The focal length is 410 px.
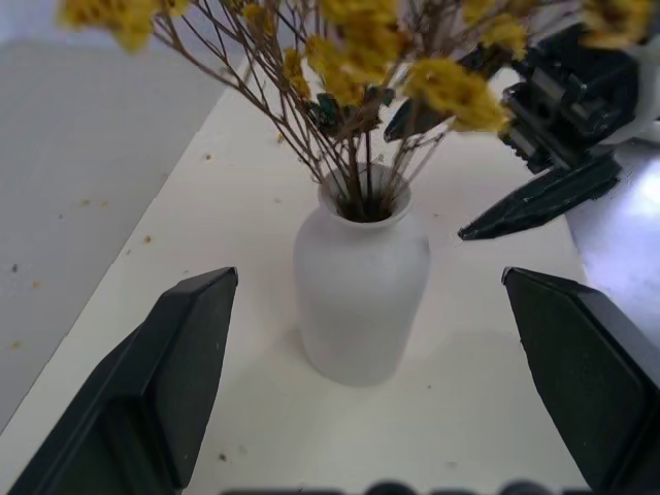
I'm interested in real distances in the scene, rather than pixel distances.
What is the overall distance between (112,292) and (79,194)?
0.471 ft

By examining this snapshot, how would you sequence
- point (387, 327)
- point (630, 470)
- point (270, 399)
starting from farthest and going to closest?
point (270, 399) > point (387, 327) > point (630, 470)

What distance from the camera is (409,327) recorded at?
24.4 cm

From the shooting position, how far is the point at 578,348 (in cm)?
7.4

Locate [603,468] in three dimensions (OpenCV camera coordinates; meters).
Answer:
(0.045, 0.037, 0.067)

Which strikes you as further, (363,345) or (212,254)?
(212,254)

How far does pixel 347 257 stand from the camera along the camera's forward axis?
19.2 centimetres

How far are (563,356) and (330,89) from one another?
95 millimetres

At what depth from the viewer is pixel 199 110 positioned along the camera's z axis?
0.506 m

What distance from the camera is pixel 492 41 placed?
113 millimetres

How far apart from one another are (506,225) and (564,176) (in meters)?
0.032

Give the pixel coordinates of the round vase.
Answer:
(362, 289)

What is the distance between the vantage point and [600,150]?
0.180 m

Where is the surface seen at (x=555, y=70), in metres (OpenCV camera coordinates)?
(0.097, -0.078, 0.174)

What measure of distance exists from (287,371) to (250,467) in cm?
6.3

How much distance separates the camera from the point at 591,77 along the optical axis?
0.163m

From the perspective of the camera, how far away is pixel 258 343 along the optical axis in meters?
0.292
